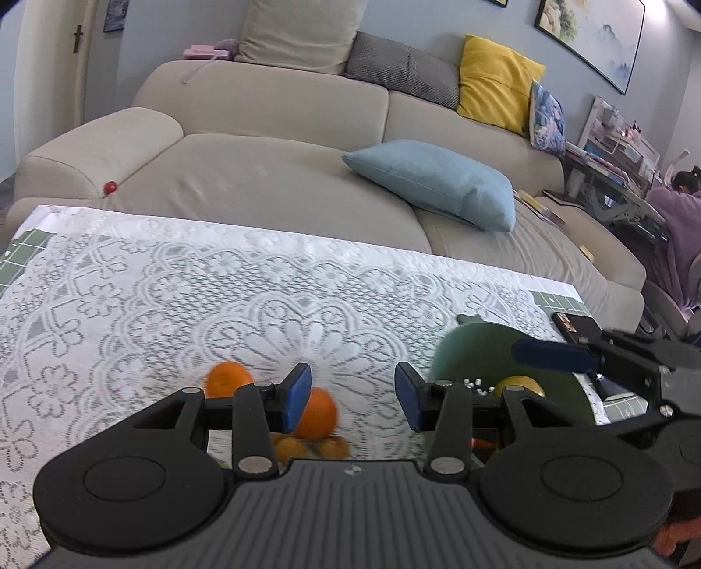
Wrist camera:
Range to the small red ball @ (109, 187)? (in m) 0.566 m
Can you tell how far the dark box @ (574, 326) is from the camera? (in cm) 52.3 cm
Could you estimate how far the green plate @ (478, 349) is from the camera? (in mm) 344 mm
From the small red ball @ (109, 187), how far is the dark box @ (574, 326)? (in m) 1.029 m
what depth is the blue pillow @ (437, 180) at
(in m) 0.746 m
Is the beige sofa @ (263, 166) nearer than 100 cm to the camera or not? yes
